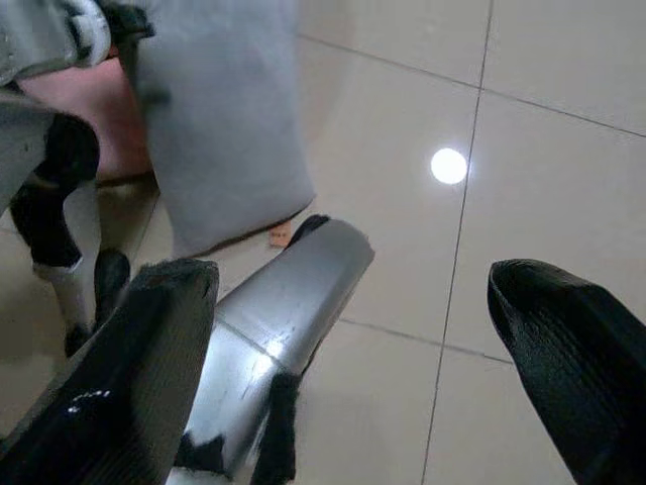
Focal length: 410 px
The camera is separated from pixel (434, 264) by 767 millimetres.
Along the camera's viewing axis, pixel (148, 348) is 64 millimetres out.
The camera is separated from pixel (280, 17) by 510 millimetres.
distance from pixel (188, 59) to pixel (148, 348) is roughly 487 millimetres
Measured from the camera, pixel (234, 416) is 178 millimetres away.
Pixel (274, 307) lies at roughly 225 millimetres from the camera.
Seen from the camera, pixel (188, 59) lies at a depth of 477 millimetres.
